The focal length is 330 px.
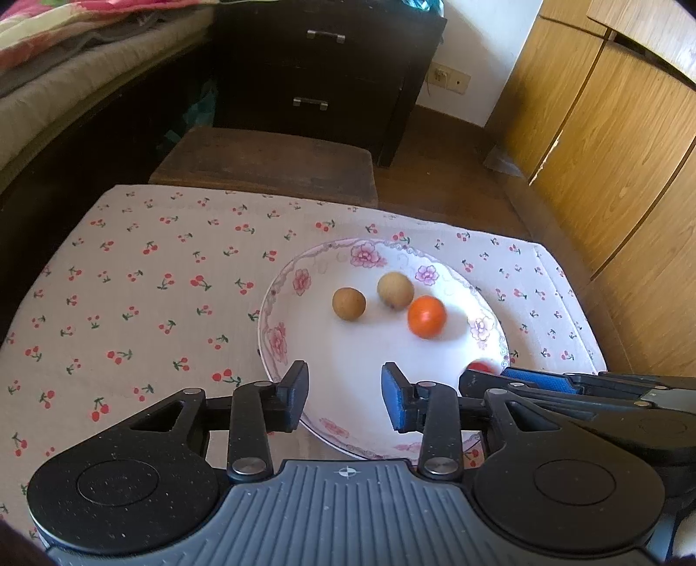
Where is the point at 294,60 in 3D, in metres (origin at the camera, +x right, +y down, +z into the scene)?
(-0.133, -0.590, 0.661)

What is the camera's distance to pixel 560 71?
70.2 cm

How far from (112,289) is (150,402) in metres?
0.107

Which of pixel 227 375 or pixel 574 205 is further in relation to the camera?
pixel 574 205

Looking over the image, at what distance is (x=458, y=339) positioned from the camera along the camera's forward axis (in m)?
0.258

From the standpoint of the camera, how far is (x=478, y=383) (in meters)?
0.168

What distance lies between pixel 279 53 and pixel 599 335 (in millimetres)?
1066

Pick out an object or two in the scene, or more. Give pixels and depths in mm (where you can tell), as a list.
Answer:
- round red tomato-like fruit (480, 365)
- dark wooden stool (269, 163): 378 mm
- small round orange mandarin (426, 316): 248 mm

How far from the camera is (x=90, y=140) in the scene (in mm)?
281

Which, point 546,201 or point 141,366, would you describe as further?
point 546,201

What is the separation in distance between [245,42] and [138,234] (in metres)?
0.665

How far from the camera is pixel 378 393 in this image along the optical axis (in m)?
0.219

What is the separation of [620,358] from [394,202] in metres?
0.708

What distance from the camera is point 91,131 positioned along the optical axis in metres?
0.276

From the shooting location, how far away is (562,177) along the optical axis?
2.536ft

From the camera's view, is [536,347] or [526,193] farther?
[526,193]

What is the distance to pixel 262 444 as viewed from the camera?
0.069 m

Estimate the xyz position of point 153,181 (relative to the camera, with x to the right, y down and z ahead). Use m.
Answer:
(-0.228, -0.133, 0.318)
